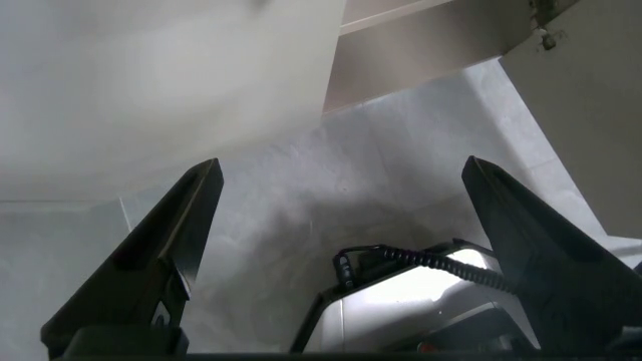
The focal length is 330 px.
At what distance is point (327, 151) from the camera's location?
0.702 metres

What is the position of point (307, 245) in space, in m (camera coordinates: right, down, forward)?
(-0.026, 0.125, 0.685)

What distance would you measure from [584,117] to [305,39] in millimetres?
520

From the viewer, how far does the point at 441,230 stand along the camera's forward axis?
70.7cm

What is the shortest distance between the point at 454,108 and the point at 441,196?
0.200m

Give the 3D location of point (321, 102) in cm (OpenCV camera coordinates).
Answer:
(0.2, -11.9, 47.4)

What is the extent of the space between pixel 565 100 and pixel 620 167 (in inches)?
5.38

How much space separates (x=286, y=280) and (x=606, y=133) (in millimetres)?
616

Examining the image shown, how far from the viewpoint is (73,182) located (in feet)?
1.324

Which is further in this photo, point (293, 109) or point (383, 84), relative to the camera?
point (383, 84)

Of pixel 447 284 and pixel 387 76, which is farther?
pixel 387 76

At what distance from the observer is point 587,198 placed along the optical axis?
2.002 feet

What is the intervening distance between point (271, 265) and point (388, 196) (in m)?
0.287

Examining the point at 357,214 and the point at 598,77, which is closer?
the point at 598,77

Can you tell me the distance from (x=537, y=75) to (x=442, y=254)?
0.377m

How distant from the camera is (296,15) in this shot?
0.228 metres

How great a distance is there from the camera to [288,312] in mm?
676

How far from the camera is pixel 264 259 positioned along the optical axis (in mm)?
677

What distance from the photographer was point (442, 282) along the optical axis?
471 millimetres

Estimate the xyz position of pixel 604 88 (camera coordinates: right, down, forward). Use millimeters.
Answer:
(423, -144, 481)

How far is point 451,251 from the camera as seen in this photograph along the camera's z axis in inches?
18.42
